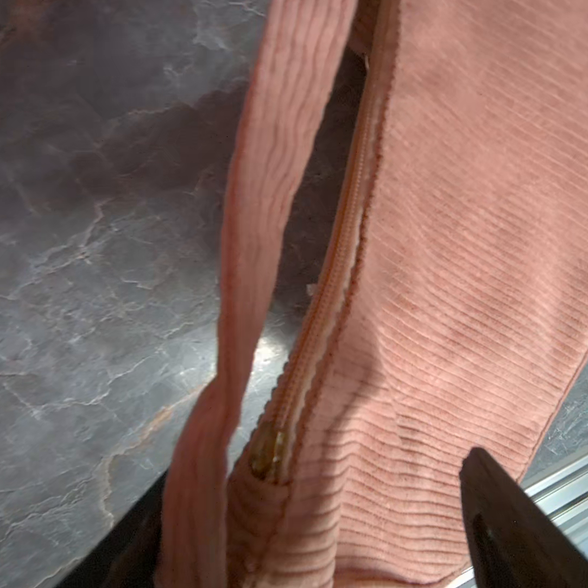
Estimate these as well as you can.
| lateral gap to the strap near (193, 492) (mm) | left by 29 |
